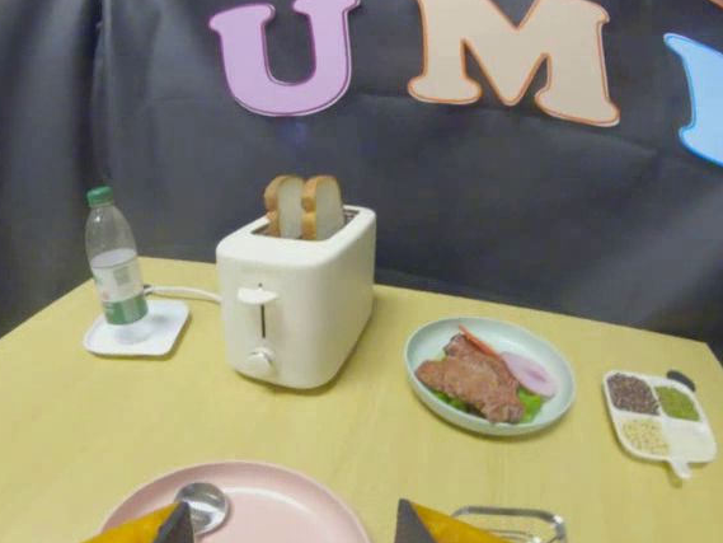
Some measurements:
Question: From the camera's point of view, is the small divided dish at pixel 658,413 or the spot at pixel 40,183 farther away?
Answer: spot at pixel 40,183

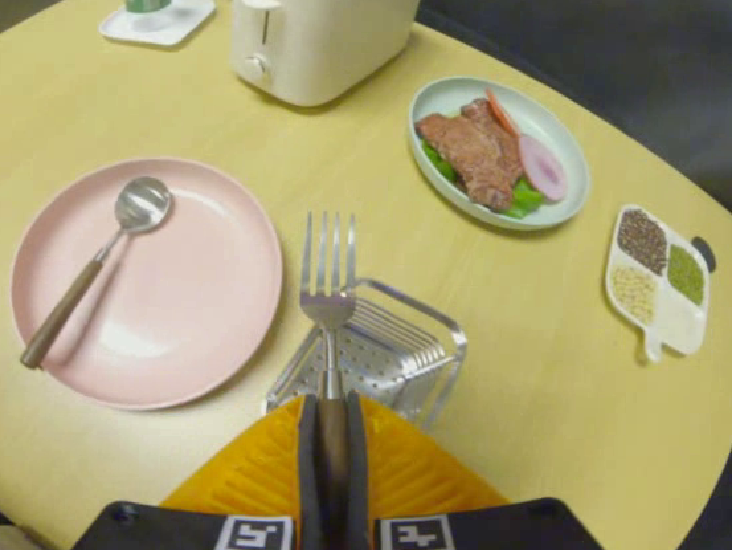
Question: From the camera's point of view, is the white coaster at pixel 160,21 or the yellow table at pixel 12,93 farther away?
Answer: white coaster

